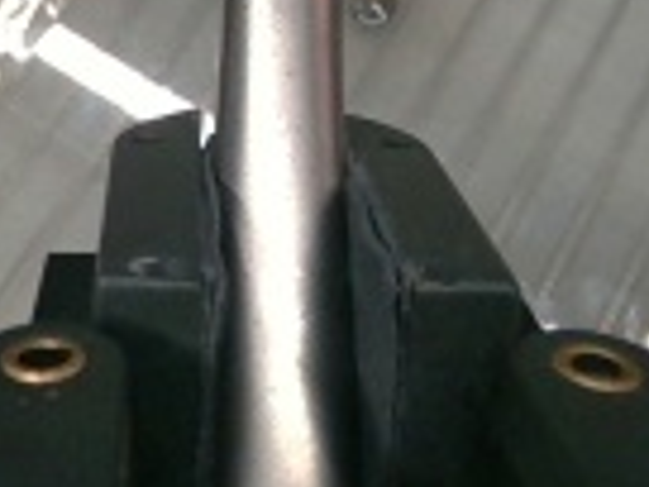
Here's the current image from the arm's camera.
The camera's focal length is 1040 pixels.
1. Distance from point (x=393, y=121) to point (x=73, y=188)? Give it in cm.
Roughly 5.3 cm in a straight line.
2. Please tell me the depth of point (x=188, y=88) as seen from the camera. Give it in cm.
Approximately 17.0 cm.
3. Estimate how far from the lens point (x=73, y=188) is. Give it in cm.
Point (x=73, y=188) sits about 16.5 cm away.
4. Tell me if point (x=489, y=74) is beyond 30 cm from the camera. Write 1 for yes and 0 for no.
0
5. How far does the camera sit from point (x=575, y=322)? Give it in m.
Estimated at 0.168 m.
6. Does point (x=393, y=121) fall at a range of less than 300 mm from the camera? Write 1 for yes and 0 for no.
1
